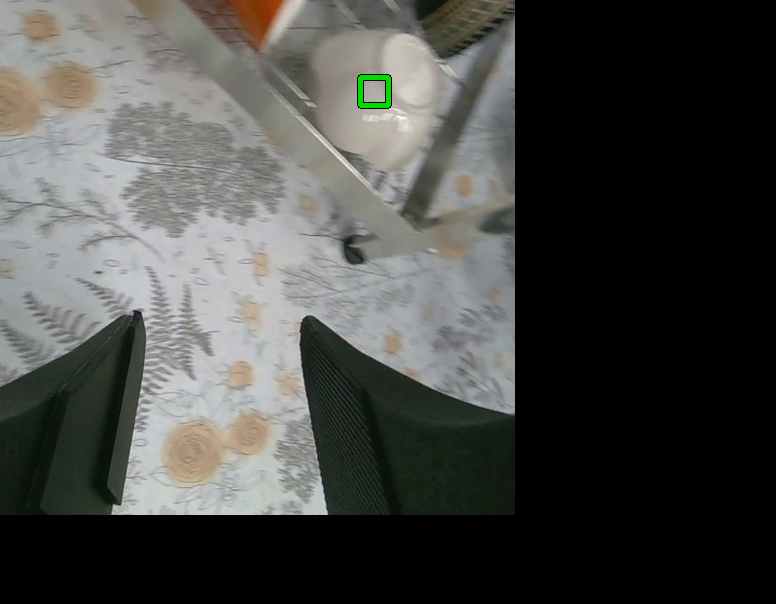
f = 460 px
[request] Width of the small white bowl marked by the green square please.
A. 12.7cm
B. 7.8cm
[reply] B
